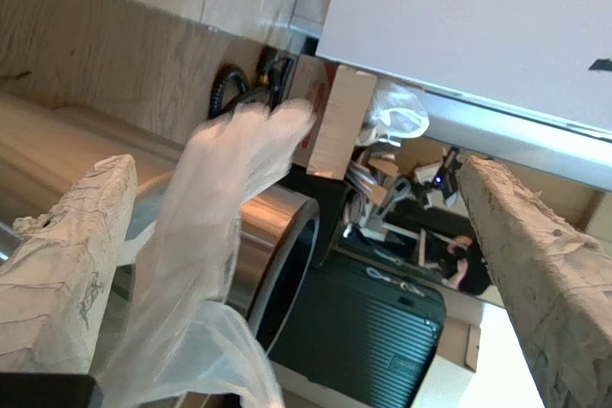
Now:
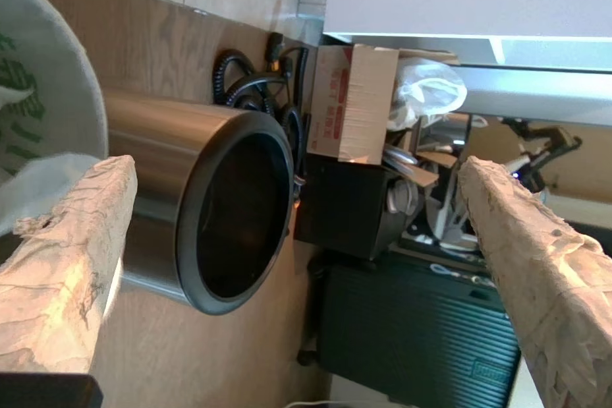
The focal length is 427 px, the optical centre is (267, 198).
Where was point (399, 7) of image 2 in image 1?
[393, 48]
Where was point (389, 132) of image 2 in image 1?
[354, 150]
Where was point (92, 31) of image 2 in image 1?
[118, 56]
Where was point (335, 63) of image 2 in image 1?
[314, 75]
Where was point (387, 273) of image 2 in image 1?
[329, 274]
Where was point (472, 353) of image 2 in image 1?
[392, 350]
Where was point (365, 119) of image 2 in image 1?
[337, 137]
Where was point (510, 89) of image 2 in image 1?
[461, 123]
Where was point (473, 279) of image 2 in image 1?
[401, 285]
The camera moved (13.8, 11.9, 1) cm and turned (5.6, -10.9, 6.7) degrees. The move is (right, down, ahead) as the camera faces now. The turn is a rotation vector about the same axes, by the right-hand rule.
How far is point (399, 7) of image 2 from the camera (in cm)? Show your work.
In image 1: (393, 48)
Lens distortion: small
Without the rotation = (393, 48) rotated by (-5.6, 10.9, -6.7) degrees = (464, 65)
Shift in x = 464 - 399 = 65 px
Pixels from centre = 464 - 267 = 197 px
Depth = (focal length · move right - pixels from centre · move ahead) / shift = (427 · 13.8 - 197 · 1) / 65 = (5892.6 - 197) / 65 = 5695.6 / 65 = 87.6 cm
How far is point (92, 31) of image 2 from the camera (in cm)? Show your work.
In image 1: (118, 56)
Lens distortion: small
Without the rotation = (118, 56) rotated by (-5.6, 10.9, -6.7) degrees = (195, 119)
Shift in x = 195 - 92 = 103 px
Pixels from centre = 195 - 267 = -72 px
Depth = (focal length · move right - pixels from centre · move ahead) / shift = (427 · 13.8 - (-72) · 1) / 103 = (5892.6 - (-72)) / 103 = 5964.6 / 103 = 57.9 cm
